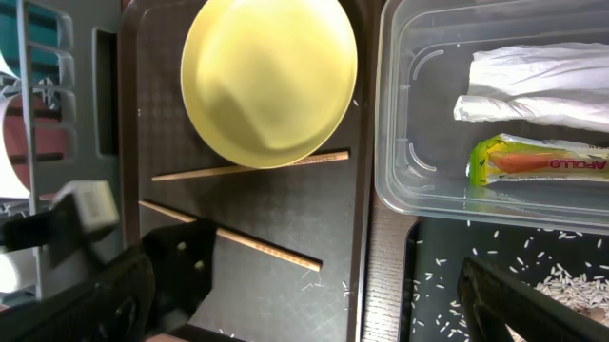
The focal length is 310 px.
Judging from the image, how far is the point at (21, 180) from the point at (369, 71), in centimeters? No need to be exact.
Roughly 35cm in a straight line.
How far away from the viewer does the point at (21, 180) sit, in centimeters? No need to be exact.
The camera is 30cm from the point at (21, 180).
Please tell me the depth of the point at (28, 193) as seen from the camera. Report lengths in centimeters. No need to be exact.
The camera is 30cm from the point at (28, 193).
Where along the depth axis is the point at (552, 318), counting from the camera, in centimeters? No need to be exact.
Close to 6cm.
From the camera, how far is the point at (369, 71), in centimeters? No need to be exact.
Its depth is about 28cm.
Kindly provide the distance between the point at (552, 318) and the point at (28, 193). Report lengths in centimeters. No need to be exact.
Estimated: 40cm.
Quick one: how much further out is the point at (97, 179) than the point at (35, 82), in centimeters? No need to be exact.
6cm, approximately.
